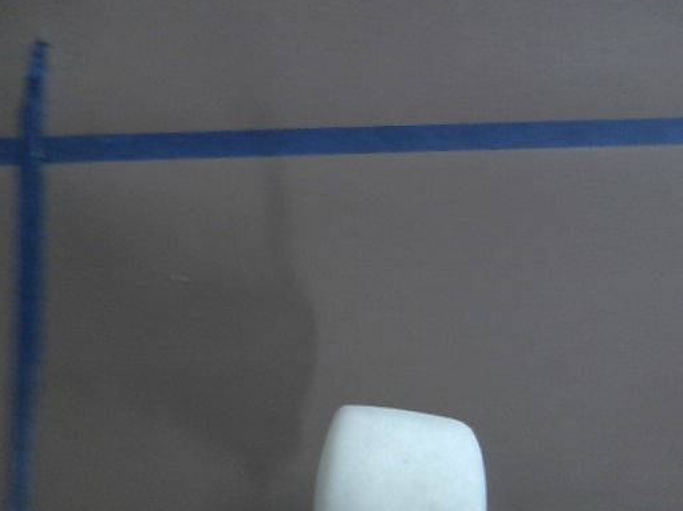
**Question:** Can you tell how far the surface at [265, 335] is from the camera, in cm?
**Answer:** 22.3 cm.

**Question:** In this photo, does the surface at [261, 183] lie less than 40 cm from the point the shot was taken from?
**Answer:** Yep.

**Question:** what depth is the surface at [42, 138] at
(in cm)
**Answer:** 22.5 cm.

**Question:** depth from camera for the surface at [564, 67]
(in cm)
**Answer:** 23.6 cm.

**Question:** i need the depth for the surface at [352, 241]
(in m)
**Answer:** 0.227 m.

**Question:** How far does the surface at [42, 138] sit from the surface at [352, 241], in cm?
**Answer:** 11.7 cm.

